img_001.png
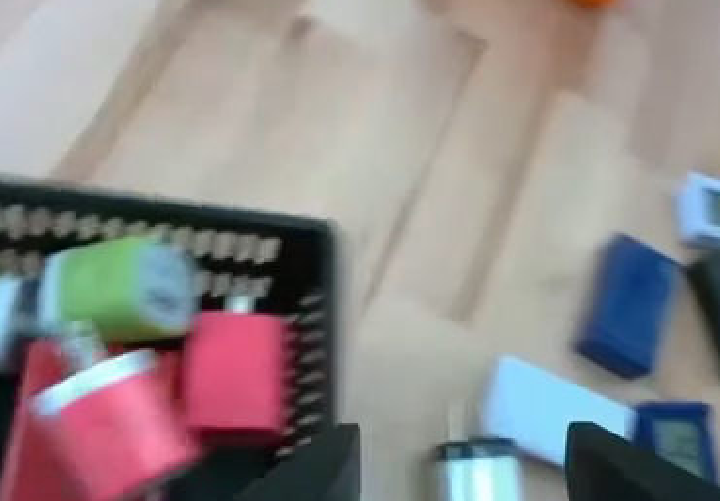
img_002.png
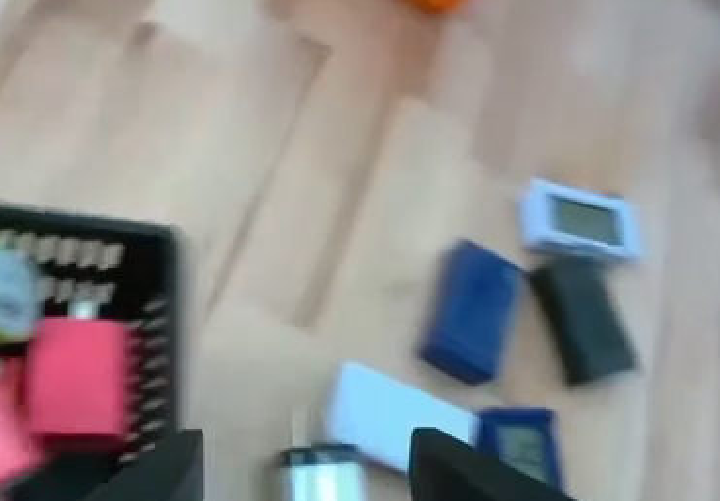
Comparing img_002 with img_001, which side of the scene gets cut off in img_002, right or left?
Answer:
left
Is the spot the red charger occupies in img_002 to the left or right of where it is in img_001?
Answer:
left
